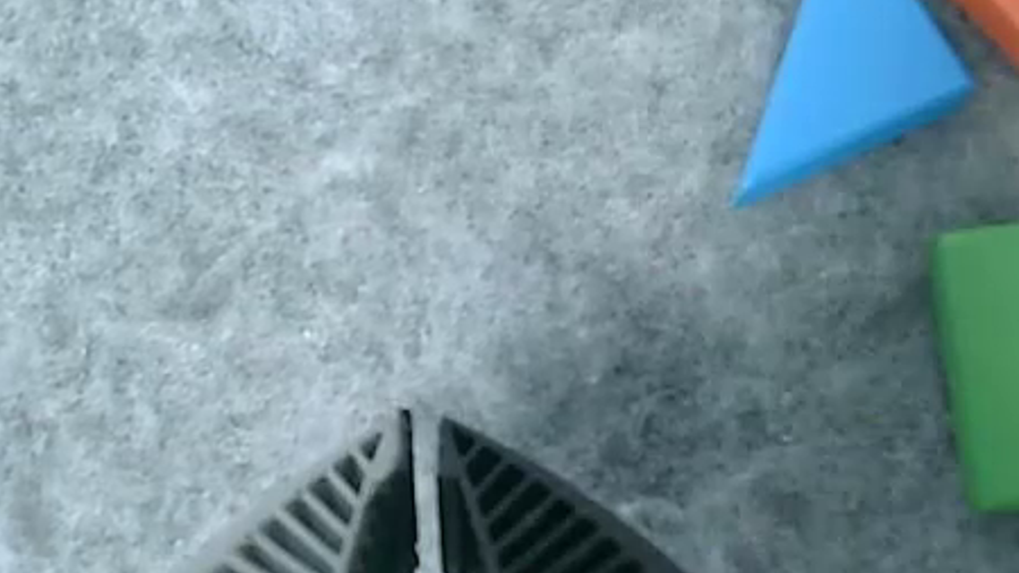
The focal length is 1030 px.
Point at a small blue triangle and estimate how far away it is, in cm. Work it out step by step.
Position in the image: (870, 71)
Edges: (787, 48), (954, 106)
Size in the image = sqrt((954 - 787)^2 + (106 - 48)^2) = 177 px
Real size: about 2.1 cm
Depth = focal length * real size / size in the image = 1030 * 2.1 / 177 = 12.2 cm
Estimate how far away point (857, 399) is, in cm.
13.0
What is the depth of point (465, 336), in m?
0.144
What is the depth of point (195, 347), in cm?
15.4
